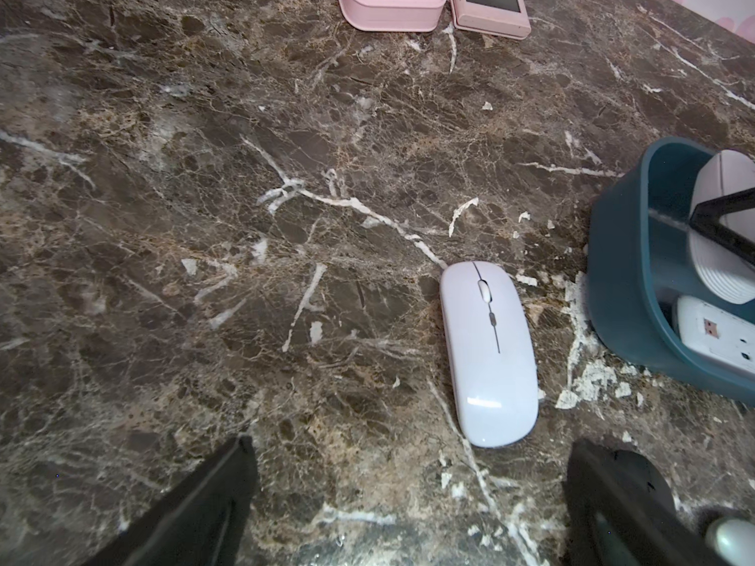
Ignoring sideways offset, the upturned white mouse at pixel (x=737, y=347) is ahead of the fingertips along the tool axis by 137mm.
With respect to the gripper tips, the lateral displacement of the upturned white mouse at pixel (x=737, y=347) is 247mm to the right.
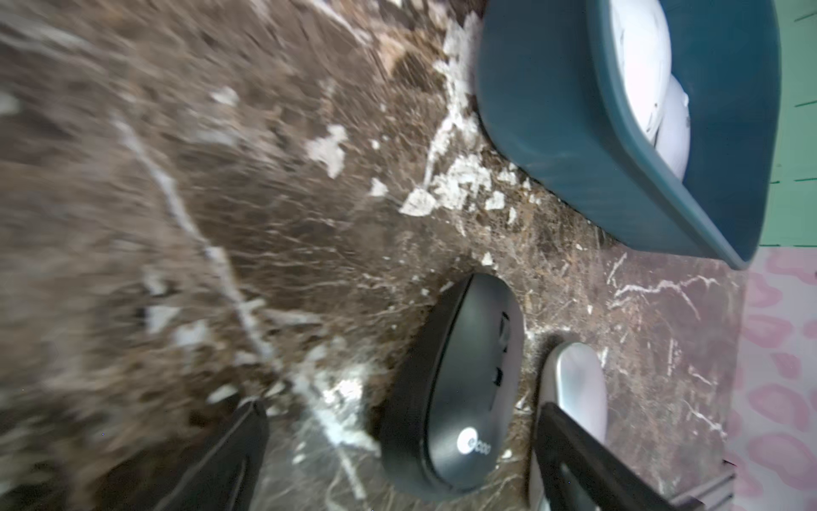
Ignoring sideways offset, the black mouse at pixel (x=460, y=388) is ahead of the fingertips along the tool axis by 19mm.
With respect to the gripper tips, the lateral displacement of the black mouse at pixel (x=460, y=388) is 25mm to the right.
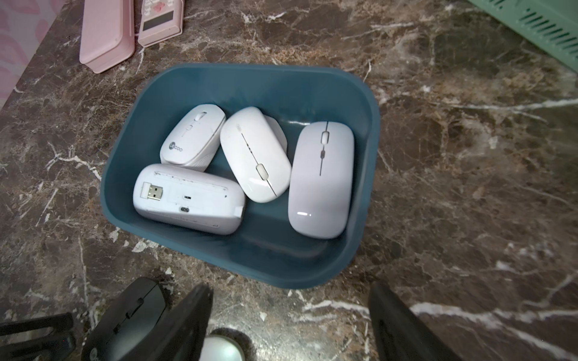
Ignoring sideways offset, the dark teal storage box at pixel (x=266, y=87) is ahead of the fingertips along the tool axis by 161mm.
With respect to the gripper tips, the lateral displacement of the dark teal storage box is 23mm to the left.
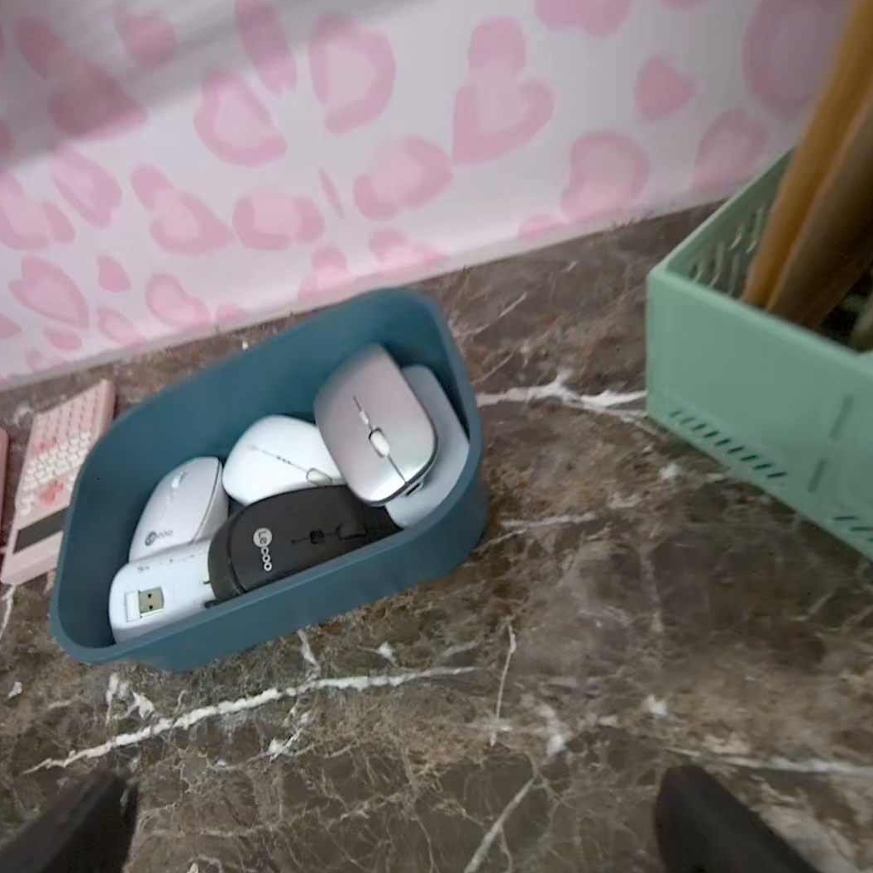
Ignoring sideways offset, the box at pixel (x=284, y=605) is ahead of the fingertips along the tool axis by 151mm.
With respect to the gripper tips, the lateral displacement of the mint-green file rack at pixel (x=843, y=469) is 170mm to the right.
